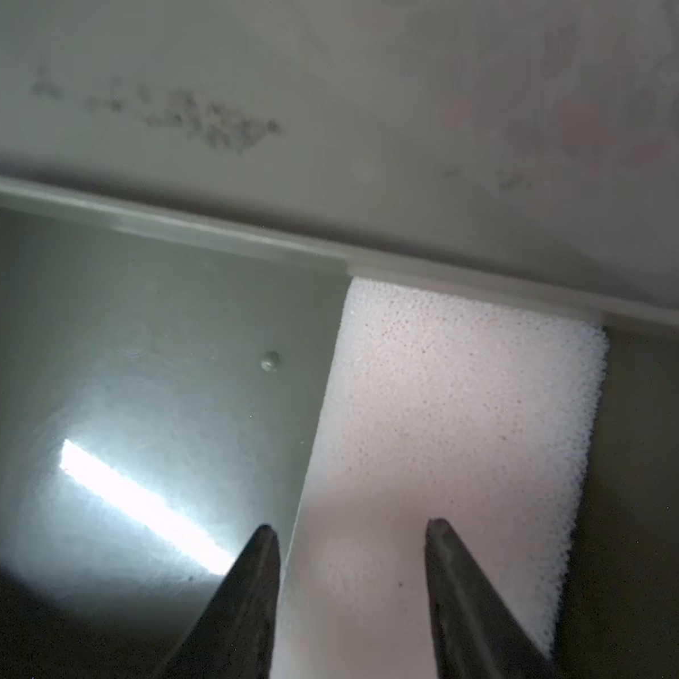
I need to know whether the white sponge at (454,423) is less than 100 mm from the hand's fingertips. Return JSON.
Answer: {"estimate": true}
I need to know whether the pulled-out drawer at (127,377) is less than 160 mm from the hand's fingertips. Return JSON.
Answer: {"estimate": true}
